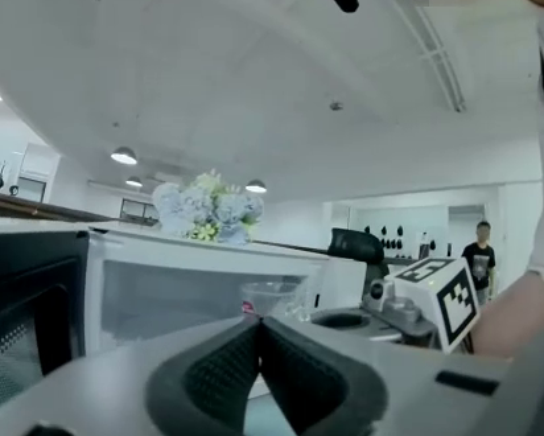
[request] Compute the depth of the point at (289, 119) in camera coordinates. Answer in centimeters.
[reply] Around 383.5 cm.
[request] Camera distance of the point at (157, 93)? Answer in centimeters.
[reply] Around 302.2 cm.
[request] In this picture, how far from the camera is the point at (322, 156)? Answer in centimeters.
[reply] Around 466.1 cm.
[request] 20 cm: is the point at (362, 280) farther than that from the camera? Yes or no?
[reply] Yes.
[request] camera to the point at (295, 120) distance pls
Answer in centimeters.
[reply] Around 386.6 cm.
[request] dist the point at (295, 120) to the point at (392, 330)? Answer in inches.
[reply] Around 169.1 in.
